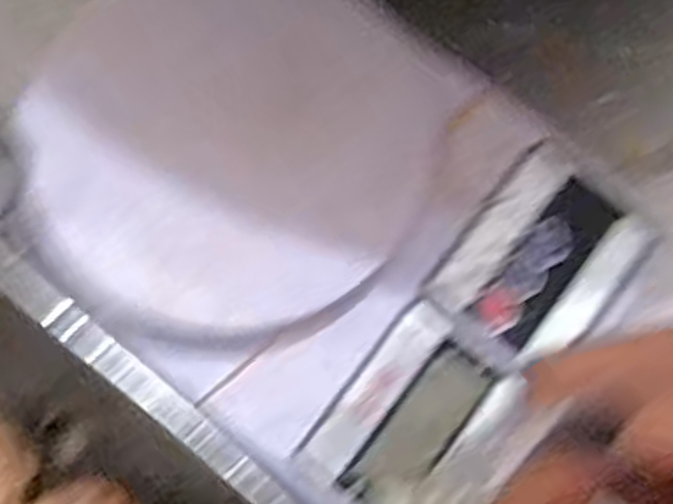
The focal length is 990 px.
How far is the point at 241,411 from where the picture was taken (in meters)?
0.32

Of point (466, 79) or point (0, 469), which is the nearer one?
point (0, 469)

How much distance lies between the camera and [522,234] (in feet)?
1.12

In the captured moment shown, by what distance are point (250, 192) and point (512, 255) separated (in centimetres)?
9.2

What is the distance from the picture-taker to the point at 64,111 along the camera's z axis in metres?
0.33

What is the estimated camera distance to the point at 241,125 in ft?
1.11

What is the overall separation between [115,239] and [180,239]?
2.1 cm

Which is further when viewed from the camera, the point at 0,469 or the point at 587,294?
the point at 587,294

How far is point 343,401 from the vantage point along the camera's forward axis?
1.065 ft

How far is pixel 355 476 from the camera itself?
0.32 metres

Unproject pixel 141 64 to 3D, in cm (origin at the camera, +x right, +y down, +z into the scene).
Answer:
(-6.6, -6.4, 33.8)

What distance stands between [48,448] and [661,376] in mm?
196

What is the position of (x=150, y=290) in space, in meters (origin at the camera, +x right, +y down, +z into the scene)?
(-0.061, 0.013, 0.323)

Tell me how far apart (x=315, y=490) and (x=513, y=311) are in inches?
3.56

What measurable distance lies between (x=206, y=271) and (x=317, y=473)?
75 millimetres

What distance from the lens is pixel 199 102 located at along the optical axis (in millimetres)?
337

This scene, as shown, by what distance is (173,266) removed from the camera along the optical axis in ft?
1.07

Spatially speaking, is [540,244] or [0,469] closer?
[0,469]

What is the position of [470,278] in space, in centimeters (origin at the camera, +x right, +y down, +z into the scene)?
(4.6, 0.9, 33.7)

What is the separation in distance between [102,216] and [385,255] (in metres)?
0.10

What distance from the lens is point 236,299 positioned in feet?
1.06
